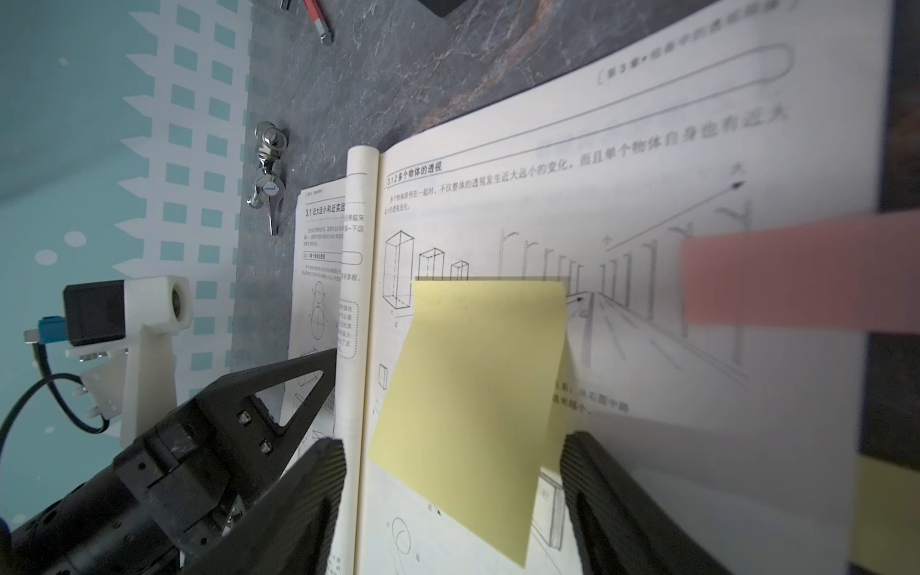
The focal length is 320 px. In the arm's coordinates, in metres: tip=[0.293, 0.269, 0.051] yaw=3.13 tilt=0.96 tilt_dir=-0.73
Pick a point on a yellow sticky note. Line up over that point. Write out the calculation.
Yellow sticky note: at (458, 442)
Where the gripper would land: (502, 443)
Gap right in the picture ≈ -0.018 m
Gap up in the picture ≈ -0.003 m
Picture right, in the arm's axes = (cos(yaw), sin(yaw)) = (cos(3.13), sin(3.13)) = (-1.000, 0.012)
Picture up, in the arm's axes = (-sin(yaw), cos(yaw)) = (-0.012, -1.000)
Move = gap right × picture right + gap up × picture up = -0.018 × (-1.000, 0.012) + (-0.003) × (-0.012, -1.000) = (0.018, 0.003) m
Target = tip + move = (0.293, 0.269) + (0.018, 0.003) = (0.311, 0.272) m
Distance to move = √(0.018² + 0.003²) = 0.018 m
Already lined up (within 0.02 m)? 0.018 < 0.02, so yes
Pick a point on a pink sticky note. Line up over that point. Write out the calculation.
Pink sticky note: at (777, 270)
Where the gripper would land: (502, 443)
Gap right in the picture ≈ 0.070 m
Gap up in the picture ≈ 0.051 m
Picture right, in the arm's axes = (cos(yaw), sin(yaw)) = (cos(3.13), sin(3.13)) = (-1.000, 0.012)
Picture up, in the arm's axes = (-sin(yaw), cos(yaw)) = (-0.012, -1.000)
Move = gap right × picture right + gap up × picture up = 0.070 × (-1.000, 0.012) + 0.051 × (-0.012, -1.000) = (-0.071, -0.050) m
Target = tip + move = (0.293, 0.269) + (-0.071, -0.050) = (0.222, 0.219) m
Distance to move = √((-0.071)² + (-0.050)²) = 0.087 m
Already lined up (within 0.02 m)? 0.087 ≥ 0.02, so no
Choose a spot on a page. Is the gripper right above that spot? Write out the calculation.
Page: at (714, 132)
Where the gripper would land: (502, 443)
Gap right in the picture ≈ 0.061 m
Gap up in the picture ≈ 0.085 m
Picture right, in the arm's axes = (cos(yaw), sin(yaw)) = (cos(3.13), sin(3.13)) = (-1.000, 0.012)
Picture up, in the arm's axes = (-sin(yaw), cos(yaw)) = (-0.012, -1.000)
Move = gap right × picture right + gap up × picture up = 0.061 × (-1.000, 0.012) + 0.085 × (-0.012, -1.000) = (-0.062, -0.084) m
Target = tip + move = (0.293, 0.269) + (-0.062, -0.084) = (0.231, 0.185) m
Distance to move = √((-0.062)² + (-0.084)²) = 0.104 m
Lined up (within 0.02 m)? 0.104 ≥ 0.02, so no
